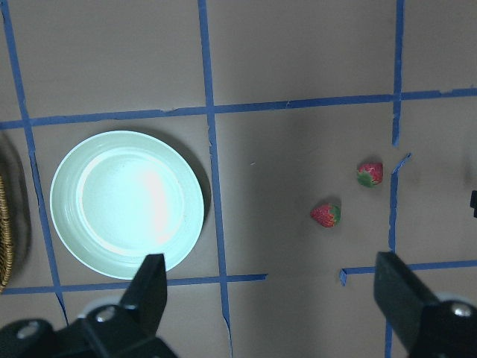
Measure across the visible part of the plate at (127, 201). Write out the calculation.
Real span ≈ 19.6 cm
Edges: (52, 221), (199, 186)
Apparent span = √((199 - 52)² + (221 - 186)²) = 151 px
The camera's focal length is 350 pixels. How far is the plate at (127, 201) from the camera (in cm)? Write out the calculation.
Depth = focal length · real span / apparent span = 350 · 19.6 / 151 = 45.4 cm
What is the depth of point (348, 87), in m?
0.440
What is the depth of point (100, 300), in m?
0.504
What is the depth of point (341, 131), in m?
0.452
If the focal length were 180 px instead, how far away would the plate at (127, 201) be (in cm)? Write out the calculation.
Depth = focal length · real span / apparent span = 180 · 19.6 / 151 = 23.4 cm
